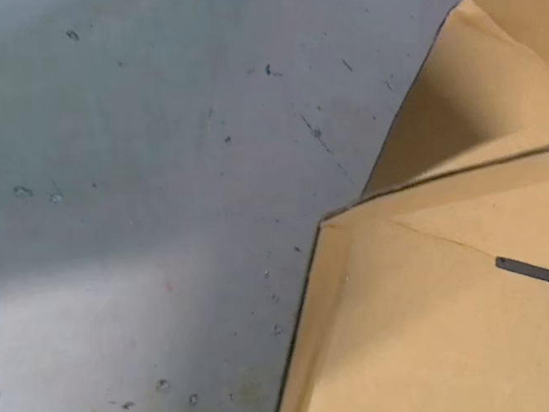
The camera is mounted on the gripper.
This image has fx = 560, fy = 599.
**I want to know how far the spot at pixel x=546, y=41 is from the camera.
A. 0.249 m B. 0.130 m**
B.

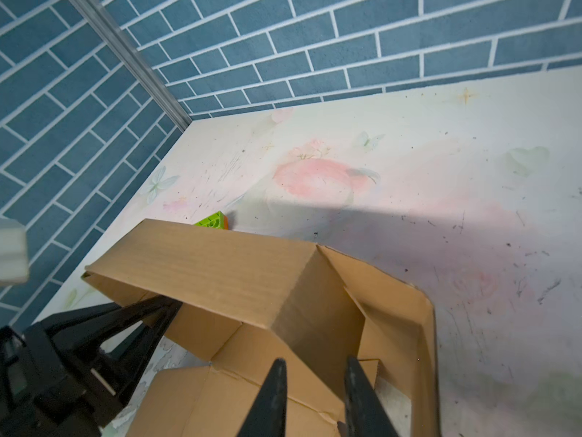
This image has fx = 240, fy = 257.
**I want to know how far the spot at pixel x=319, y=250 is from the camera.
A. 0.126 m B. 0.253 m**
A.

